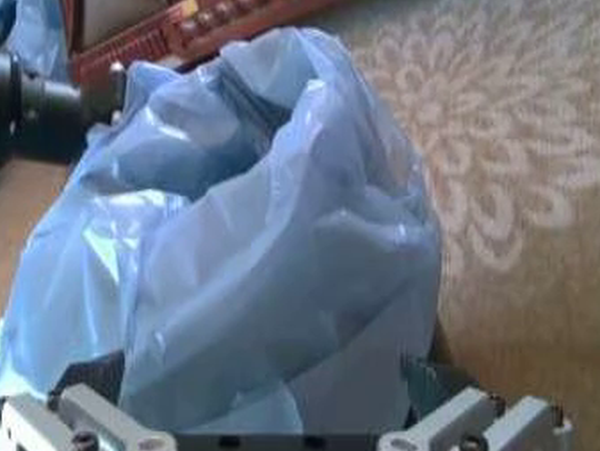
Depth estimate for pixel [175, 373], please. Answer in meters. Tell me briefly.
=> The estimated depth of pixel [175, 373] from the camera is 0.221 m.
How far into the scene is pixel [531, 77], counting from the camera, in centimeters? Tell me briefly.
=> The camera is separated from pixel [531, 77] by 67.4 cm.
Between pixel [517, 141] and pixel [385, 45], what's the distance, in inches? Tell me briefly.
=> The vector from pixel [517, 141] to pixel [385, 45] has a length of 11.7 in.
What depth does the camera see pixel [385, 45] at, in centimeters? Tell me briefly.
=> The range from the camera to pixel [385, 45] is 87.0 cm.
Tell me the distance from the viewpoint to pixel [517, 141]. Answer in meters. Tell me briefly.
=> Pixel [517, 141] lies at roughly 0.624 m from the camera.
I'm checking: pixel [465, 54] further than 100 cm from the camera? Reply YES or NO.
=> NO
